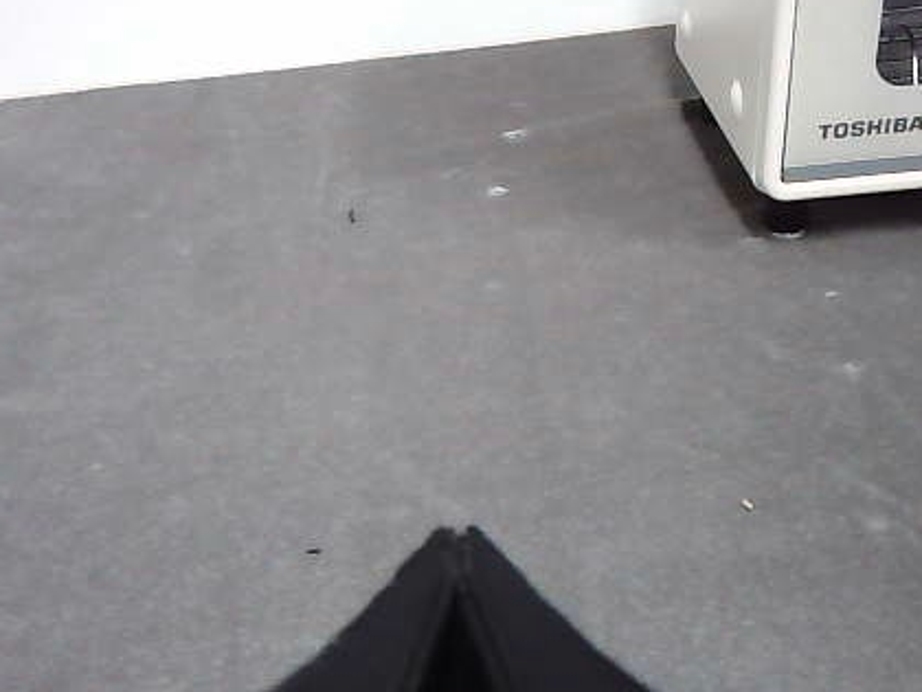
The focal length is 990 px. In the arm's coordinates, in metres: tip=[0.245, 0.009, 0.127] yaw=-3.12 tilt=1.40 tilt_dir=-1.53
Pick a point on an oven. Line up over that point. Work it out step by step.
Oven: pixel (879, 27)
Spot straight below the gripper: below the image
Offset right in the image ≈ 0.160 m
Offset up in the image ≈ 0.301 m
Image right, in the arm's axes = (cos(yaw), sin(yaw)) = (cos(-3.12), sin(-3.12)) = (-1.000, -0.022)
Image up, in the arm's axes = (-sin(yaw), cos(yaw)) = (0.022, -1.000)
Move = offset right · image right + offset up · image up = 0.160 · (-1.000, -0.022) + 0.301 · (0.022, -1.000) = (-0.153, -0.305) m
Goal = tip + move = (0.245, 0.009) + (-0.153, -0.305) = (0.092, -0.296) m
Distance to move = √((-0.153)² + (-0.305)²) = 0.341 m
Already lined up (within 0.02 m)? 0.341 ≥ 0.02, so no
